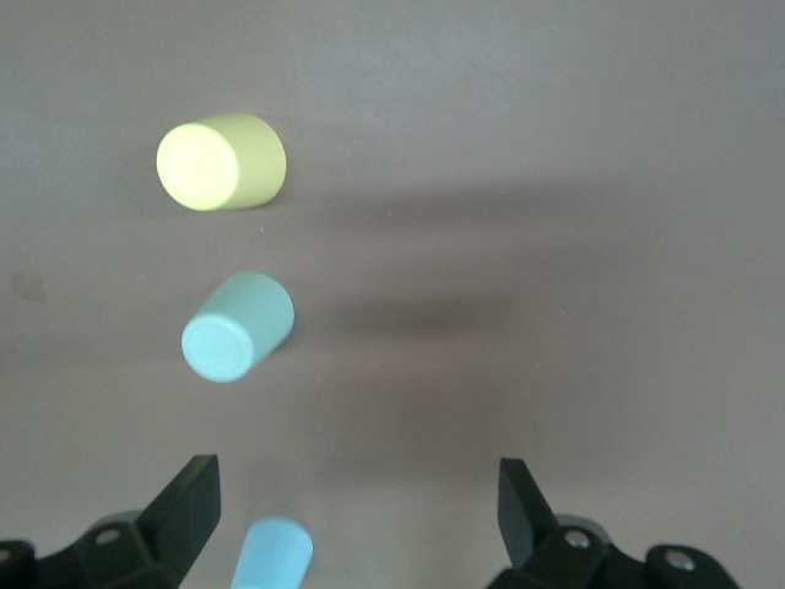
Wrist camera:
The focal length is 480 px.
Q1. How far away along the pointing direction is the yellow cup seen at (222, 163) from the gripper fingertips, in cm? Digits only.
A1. 16.4

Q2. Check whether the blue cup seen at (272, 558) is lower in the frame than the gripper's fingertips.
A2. yes

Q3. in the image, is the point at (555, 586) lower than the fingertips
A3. yes

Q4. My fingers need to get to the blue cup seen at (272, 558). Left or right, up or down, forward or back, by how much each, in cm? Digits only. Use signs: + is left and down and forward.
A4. [10.9, 23.5, 28.1]

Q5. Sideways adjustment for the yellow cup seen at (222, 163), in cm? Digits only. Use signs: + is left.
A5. 10.1

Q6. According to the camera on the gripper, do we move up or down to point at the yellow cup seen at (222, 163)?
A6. up

